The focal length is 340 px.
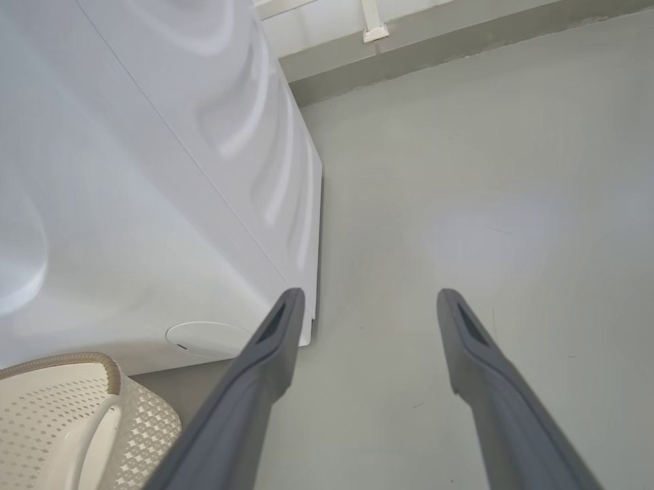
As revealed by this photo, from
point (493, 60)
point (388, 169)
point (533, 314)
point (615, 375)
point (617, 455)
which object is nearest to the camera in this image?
point (617, 455)

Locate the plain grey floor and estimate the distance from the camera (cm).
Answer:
[536, 203], 44.0 cm

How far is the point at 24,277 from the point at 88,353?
11.4 centimetres

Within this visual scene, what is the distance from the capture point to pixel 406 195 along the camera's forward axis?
550 millimetres

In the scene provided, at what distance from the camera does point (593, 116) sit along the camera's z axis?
50.1cm

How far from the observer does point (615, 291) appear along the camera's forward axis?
33.2 cm

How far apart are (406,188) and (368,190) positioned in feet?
0.228

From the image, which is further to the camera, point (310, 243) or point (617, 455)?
point (310, 243)

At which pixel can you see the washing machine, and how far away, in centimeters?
(127, 171), 22.4 centimeters

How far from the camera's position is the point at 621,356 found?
0.295 m

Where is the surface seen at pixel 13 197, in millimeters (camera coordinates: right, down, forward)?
(-235, -36, 262)

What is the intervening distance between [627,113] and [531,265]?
34.3 cm

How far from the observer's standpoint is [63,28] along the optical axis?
18.7 cm

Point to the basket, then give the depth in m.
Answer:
(149, 422), 0.377 m

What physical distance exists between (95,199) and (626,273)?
0.511 m

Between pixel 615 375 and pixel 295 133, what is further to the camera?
pixel 295 133

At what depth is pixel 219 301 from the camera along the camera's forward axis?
13.73 inches

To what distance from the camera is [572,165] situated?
0.456 m

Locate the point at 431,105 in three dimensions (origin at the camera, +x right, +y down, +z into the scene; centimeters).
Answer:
(22.4, -29.8, 68.8)

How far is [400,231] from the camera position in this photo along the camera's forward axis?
0.507 meters
